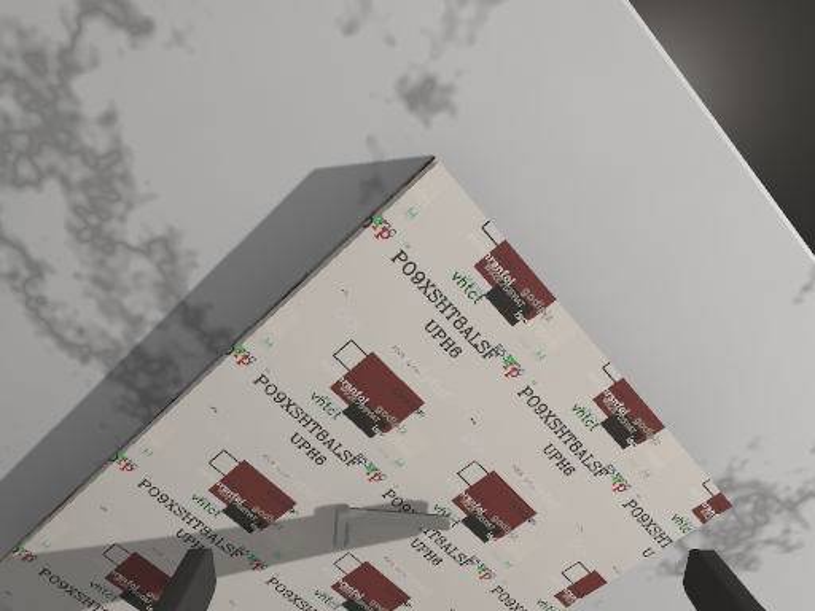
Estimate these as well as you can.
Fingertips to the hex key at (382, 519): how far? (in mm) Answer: About 37mm
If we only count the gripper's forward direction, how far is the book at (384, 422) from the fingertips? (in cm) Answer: About 3.3cm
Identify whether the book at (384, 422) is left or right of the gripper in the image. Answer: Left
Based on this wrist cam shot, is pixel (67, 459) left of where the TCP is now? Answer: Yes
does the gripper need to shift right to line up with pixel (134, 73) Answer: No
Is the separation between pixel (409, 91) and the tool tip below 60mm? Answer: No
